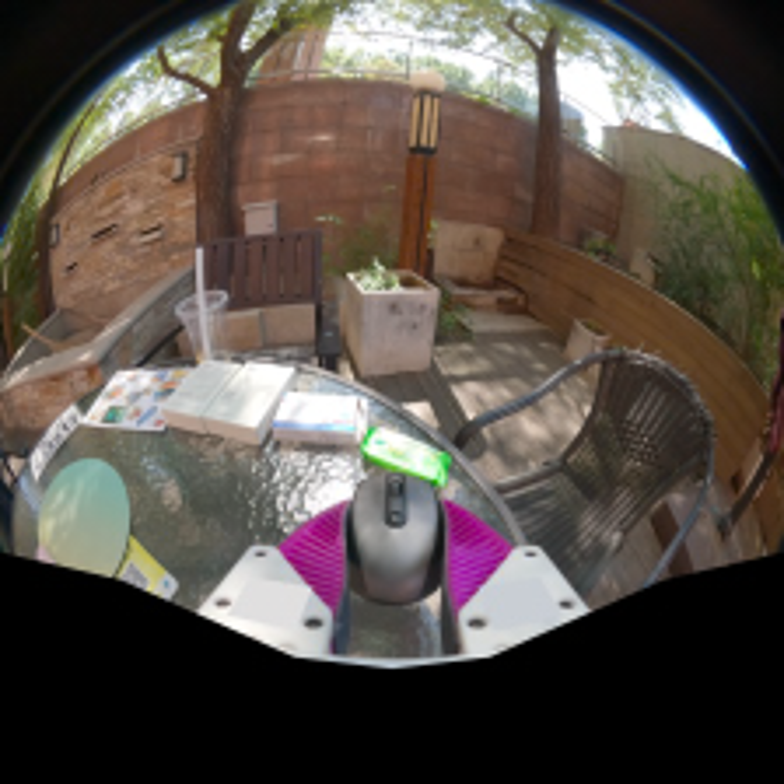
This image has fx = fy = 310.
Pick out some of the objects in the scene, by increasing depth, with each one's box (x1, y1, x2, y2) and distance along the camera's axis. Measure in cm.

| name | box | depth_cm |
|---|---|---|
| bright green packet | [360, 427, 452, 486] | 31.2 |
| blue and white book | [273, 392, 368, 444] | 34.0 |
| clear plastic cup | [175, 290, 228, 364] | 40.7 |
| dark wicker chair | [455, 350, 714, 595] | 56.0 |
| brown wooden chair | [203, 231, 340, 371] | 93.4 |
| white square planter | [343, 270, 441, 374] | 162.1 |
| wooden lamp post | [399, 74, 444, 276] | 180.5 |
| white square planter | [564, 318, 609, 382] | 204.3 |
| white square planter | [242, 200, 276, 234] | 241.2 |

